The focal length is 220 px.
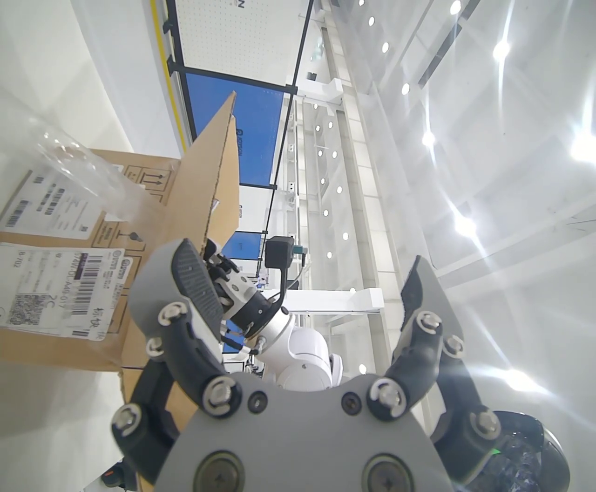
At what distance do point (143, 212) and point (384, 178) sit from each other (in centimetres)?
682.3

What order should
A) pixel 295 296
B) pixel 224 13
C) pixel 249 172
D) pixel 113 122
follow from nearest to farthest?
pixel 113 122
pixel 224 13
pixel 249 172
pixel 295 296

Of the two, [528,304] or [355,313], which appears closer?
[528,304]

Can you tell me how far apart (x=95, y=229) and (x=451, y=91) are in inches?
244.82

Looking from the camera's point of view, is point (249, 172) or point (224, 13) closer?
point (224, 13)

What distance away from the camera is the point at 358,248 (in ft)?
20.807

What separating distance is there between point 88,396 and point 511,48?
5.881m

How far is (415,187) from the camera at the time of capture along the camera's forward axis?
17.792 ft

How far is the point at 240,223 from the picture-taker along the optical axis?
13.672 feet

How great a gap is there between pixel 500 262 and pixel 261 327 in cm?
459.2

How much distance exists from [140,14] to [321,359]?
2.287 m

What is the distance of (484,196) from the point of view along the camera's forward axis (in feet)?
12.511

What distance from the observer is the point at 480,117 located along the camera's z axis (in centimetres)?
384.7

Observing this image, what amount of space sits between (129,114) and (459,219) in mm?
5108

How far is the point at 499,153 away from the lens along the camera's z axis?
3548mm

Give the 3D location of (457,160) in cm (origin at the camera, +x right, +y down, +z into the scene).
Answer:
(305.2, -171.5, 433.2)

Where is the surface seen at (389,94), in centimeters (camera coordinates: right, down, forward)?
(240.1, -433.3, 622.0)

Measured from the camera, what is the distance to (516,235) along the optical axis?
10.836 feet

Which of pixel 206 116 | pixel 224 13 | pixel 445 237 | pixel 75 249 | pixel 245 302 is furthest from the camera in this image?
pixel 445 237

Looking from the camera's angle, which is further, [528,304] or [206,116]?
[528,304]

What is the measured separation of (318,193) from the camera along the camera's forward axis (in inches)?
326.61

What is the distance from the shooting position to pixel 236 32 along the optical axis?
1718mm

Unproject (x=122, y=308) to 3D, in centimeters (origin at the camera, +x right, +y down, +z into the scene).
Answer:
(-16.7, 5.7, 19.5)
